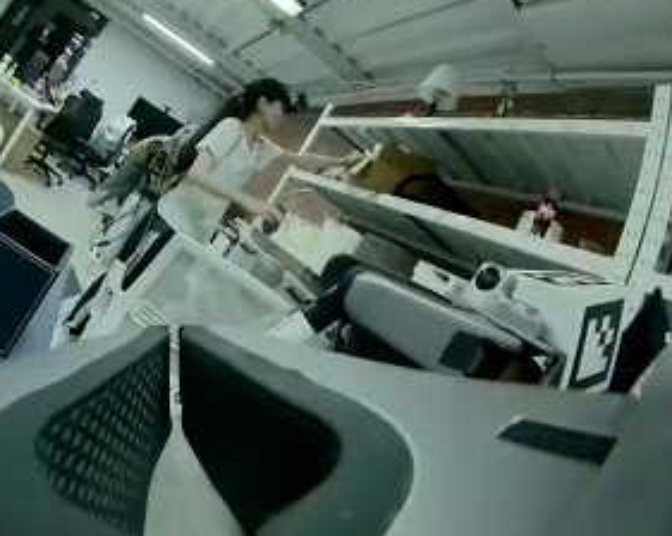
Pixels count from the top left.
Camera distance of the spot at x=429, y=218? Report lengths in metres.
1.56
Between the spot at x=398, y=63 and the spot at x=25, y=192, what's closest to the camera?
spot at x=25, y=192
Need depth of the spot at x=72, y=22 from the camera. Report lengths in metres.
2.81
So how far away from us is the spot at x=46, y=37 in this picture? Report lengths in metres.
2.70
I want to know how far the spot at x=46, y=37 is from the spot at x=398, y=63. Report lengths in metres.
4.07
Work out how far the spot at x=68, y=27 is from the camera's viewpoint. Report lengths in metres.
2.80
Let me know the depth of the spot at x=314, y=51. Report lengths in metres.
3.20
